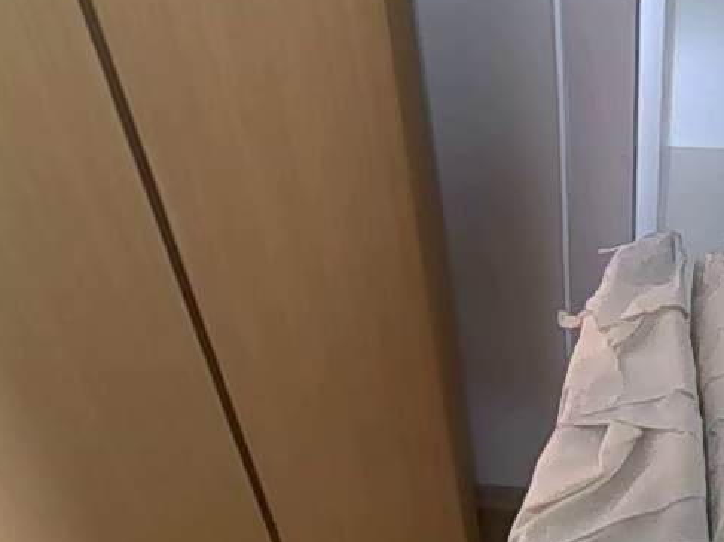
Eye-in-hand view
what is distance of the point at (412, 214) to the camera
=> 515 mm
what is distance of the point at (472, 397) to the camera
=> 778 mm
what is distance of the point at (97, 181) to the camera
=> 533 mm
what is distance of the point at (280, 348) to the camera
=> 586 mm
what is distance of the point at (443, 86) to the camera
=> 597 mm
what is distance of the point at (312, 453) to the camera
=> 639 mm
